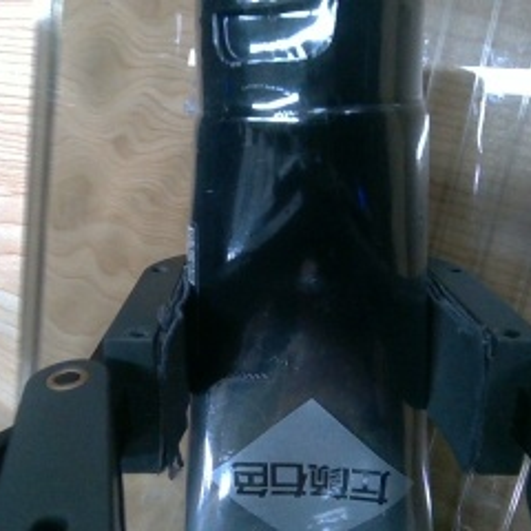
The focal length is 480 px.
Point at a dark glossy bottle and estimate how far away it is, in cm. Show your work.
Location: (308, 328)
Edge pixels: (191, 265), (423, 265)
Span in pixels = 423 - 191 = 232 px
Physical span ~ 4.0 cm
Distance = focal length * physical span / span in pixels = 480 * 4.0 / 232 = 8.3 cm
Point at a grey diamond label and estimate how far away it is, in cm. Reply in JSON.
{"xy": [308, 479], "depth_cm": 8.0}
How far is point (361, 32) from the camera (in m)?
0.071
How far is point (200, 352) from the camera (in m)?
0.084
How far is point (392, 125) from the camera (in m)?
0.075
